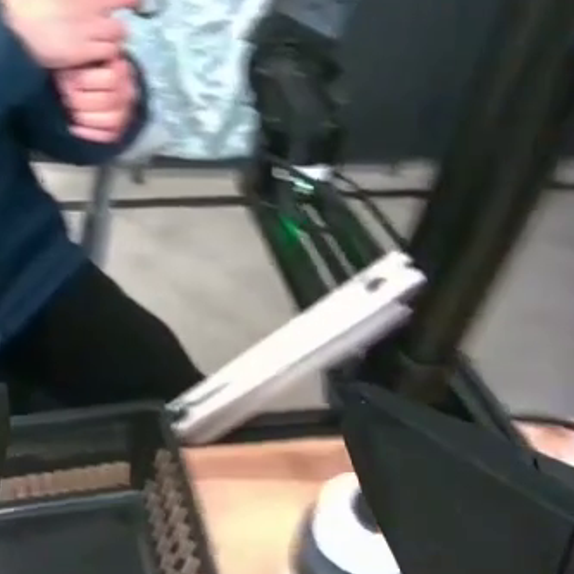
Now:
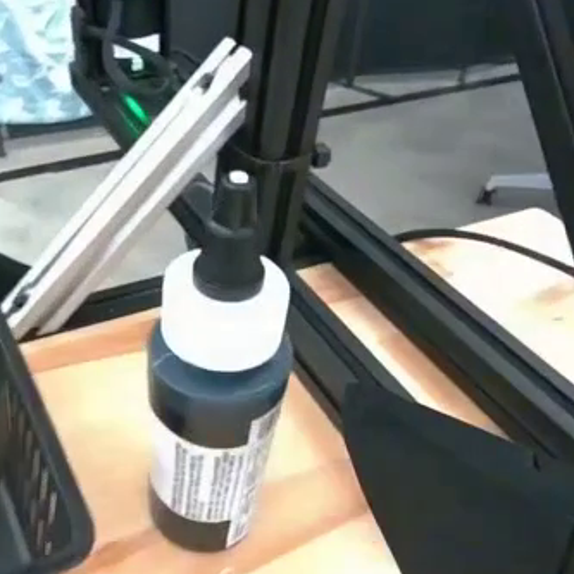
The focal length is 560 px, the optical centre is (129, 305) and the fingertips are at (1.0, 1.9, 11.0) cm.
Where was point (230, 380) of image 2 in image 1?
out of view
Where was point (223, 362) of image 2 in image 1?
[354, 569]
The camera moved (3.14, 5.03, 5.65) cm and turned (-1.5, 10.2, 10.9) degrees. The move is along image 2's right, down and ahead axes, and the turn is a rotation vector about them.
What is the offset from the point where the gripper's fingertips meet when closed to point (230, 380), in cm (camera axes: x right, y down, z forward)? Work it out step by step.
Match in image 1: out of view, so can't triangulate
Depth ≈ 12.3 cm
Right of the camera = (x - centre x) × depth / focal length = (230 - 129) × 12.3 / 560 = 2.2 cm
Down from the camera = (y - centre y) × depth / focal length = (380 - 305) × 12.3 / 560 = 1.6 cm
Offset = (right, down, depth) - fingertips = (2.2, 1.6, 12.3) - (1.0, 1.9, 11.0) = (1.2, -0.3, 1.3) cm
Is that point where the fingertips would close? maybe
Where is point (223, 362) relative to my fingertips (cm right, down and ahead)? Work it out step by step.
Match in image 1: (354, 569)
Lens distortion: small
Corrected for the turn = (354, 569) rotated by (1.5, -10.2, -10.9) degrees = (284, 502)
Shift in y = 502 - 362 = 140 px
Pixels from centre = 502 - 305 = 197 px
Depth = (focal length × move down - pixels from centre × move ahead) / shift = (560 × 5.03 - 197 × 5.65) / 140 = (2816.8 - 1113.05) / 140 = 1703.75 / 140 = 12.2 cm
Right of the camera = (x - centre x) × depth / focal length = (223 - 129) × 12.2 / 560 = 2.0 cm
Down from the camera = (y - centre y) × depth / focal length = (362 - 305) × 12.2 / 560 = 1.2 cm
Offset = (right, down, depth) - fingertips = (2.0, 1.2, 12.2) - (1.0, 1.9, 11.0) = (1.0, -0.7, 1.2) cm
Is that point where the fingertips would close? maybe
